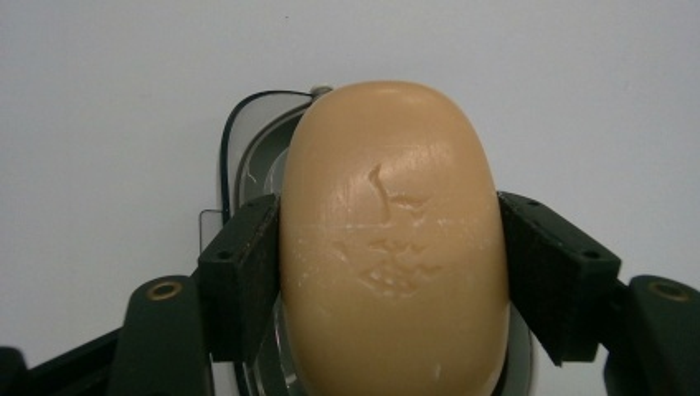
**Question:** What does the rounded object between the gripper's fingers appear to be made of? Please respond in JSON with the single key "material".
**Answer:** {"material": "soap"}

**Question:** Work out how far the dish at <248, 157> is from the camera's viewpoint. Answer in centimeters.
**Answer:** 13.9 cm

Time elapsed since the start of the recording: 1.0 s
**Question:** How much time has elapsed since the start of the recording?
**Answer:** 1.0 s

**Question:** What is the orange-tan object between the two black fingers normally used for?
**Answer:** Washing hands or the body

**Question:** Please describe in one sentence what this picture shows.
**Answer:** The picture shows a worn, orange-tan bar of soap between two black gripper fingers, with a rounded container partly visible beneath it on a plain pale surface.

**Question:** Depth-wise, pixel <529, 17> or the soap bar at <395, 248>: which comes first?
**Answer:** the soap bar at <395, 248>

